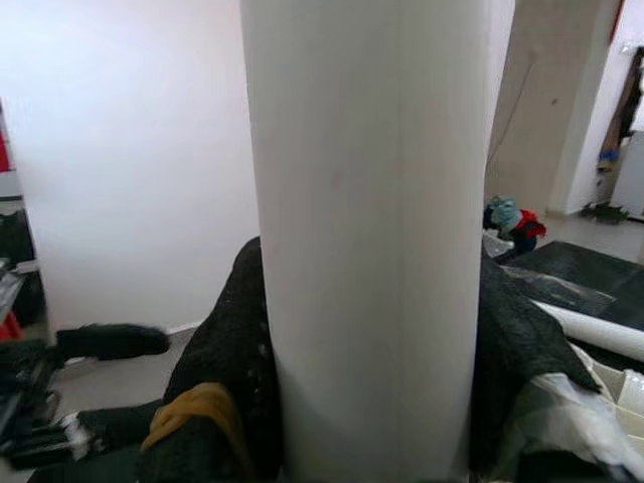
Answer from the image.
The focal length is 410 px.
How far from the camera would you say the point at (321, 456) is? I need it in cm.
6.0 cm
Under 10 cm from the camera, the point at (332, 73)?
yep
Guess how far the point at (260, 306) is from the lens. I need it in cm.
6.6 cm
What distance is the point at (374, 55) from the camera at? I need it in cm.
6.2 cm
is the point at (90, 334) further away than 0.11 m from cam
yep
